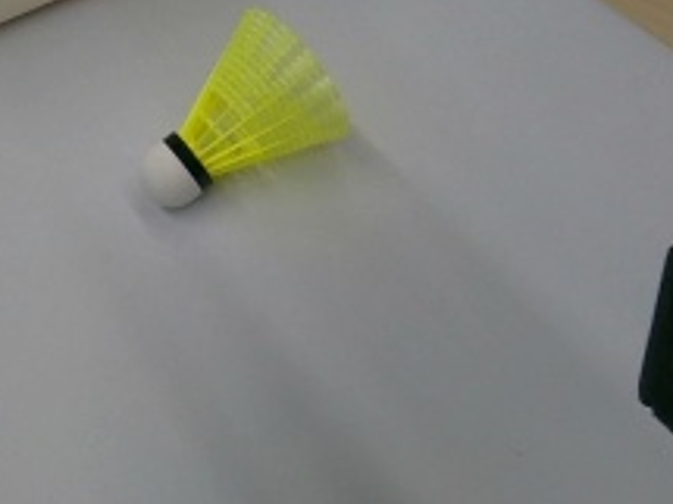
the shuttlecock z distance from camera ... 0.251 metres
